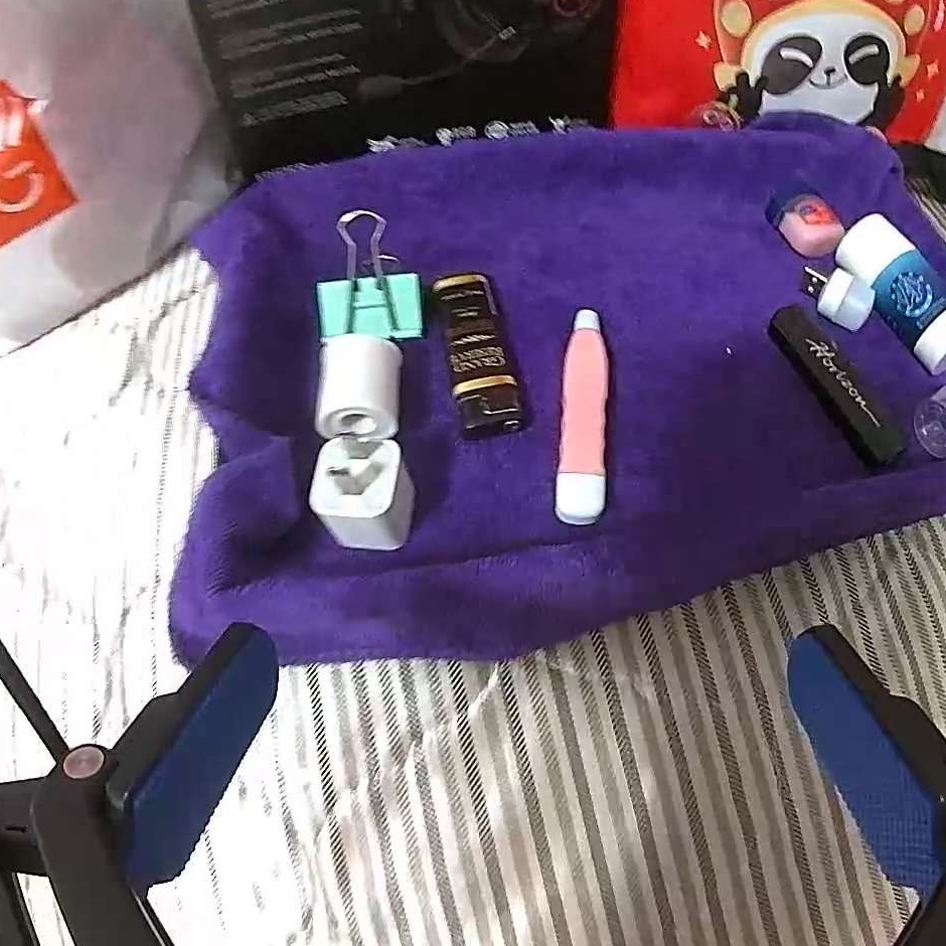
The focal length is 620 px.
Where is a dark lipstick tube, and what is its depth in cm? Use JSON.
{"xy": [803, 342], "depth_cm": 23.6}
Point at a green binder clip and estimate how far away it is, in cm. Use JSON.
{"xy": [383, 301], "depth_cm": 23.9}
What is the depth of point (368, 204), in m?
0.27
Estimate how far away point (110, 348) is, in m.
0.26
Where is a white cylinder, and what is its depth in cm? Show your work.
Position in the image: (361, 365)
Edge pixels: (319, 384), (398, 389)
Apparent span = √((398 - 319)² + (389 - 384)²) = 79 px
Actual span ≈ 2.8 cm
Depth = focal length · actual span / apparent span = 620 · 2.8 / 79 = 22.0 cm
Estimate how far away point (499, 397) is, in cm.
22.3
